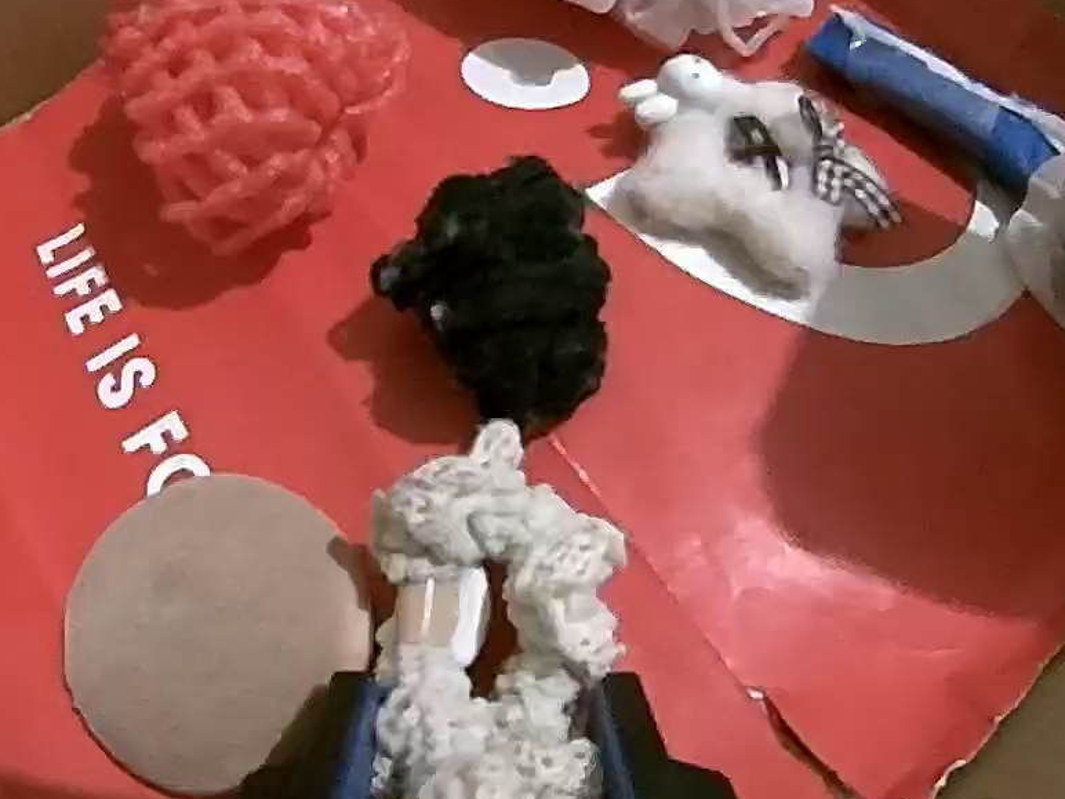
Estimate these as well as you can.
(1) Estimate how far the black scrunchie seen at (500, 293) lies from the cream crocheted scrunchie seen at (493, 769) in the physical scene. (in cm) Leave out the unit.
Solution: 7.2
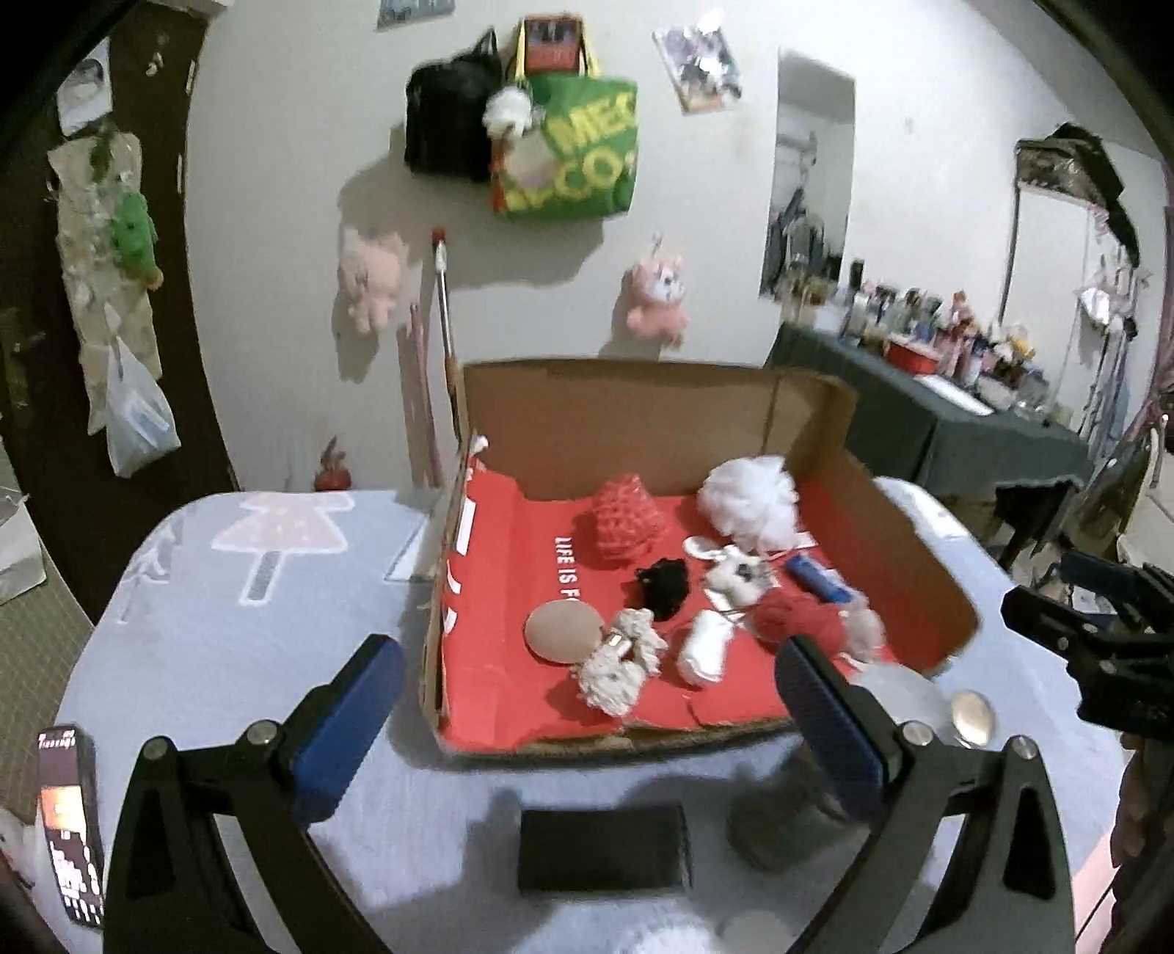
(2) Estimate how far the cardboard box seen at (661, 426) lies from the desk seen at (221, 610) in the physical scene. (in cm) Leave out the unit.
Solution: 42.0
